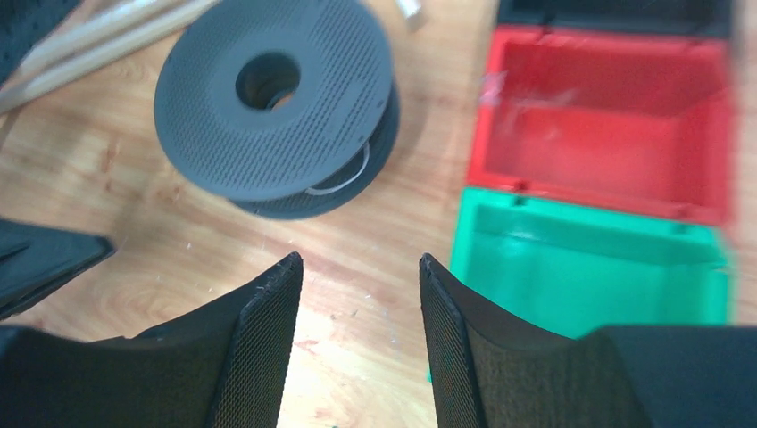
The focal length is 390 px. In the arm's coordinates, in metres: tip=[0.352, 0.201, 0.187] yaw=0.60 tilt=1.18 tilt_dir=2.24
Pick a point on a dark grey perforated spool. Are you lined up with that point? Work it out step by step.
Dark grey perforated spool: at (263, 48)
Spot straight below the gripper: (401, 299)
Error right in the image ≈ -0.103 m
Error up in the image ≈ 0.197 m
Image right, in the arm's axes = (cos(yaw), sin(yaw)) = (cos(0.60), sin(0.60)) = (0.825, 0.565)
Image up, in the arm's axes = (-sin(yaw), cos(yaw)) = (-0.565, 0.825)
Move = error right · image right + error up · image up = -0.103 · (0.825, 0.565) + 0.197 · (-0.565, 0.825) = (-0.196, 0.104) m
Target = tip + move = (0.352, 0.201) + (-0.196, 0.104) = (0.156, 0.305) m
Length of the move = √((-0.196)² + 0.104²) = 0.222 m
Lined up (within 0.02 m)? 0.222 ≥ 0.02, so no
